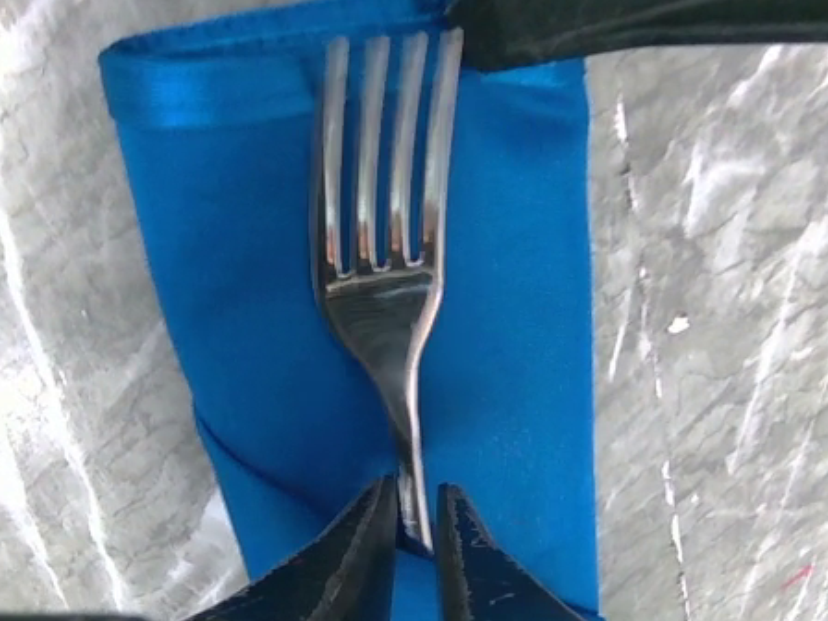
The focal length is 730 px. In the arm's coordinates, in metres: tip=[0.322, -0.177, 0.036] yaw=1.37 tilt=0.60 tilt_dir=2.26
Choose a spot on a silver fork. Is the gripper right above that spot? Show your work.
Silver fork: pixel (379, 300)
Going straight down, the gripper lands at: (400, 475)
Offset right in the picture ≈ -0.003 m
Offset up in the picture ≈ 0.039 m
Picture right, in the arm's axes = (cos(yaw), sin(yaw)) = (cos(1.37), sin(1.37)) = (0.199, 0.980)
Picture up, in the arm's axes = (-sin(yaw), cos(yaw)) = (-0.980, 0.199)
Move = offset right × picture right + offset up × picture up = -0.003 × (0.199, 0.980) + 0.039 × (-0.980, 0.199) = (-0.039, 0.005) m
Goal = tip + move = (0.322, -0.177) + (-0.039, 0.005) = (0.283, -0.172) m
Distance to move = √((-0.039)² + 0.005²) = 0.039 m
Lined up (within 0.02 m)? 0.039 ≥ 0.02, so no
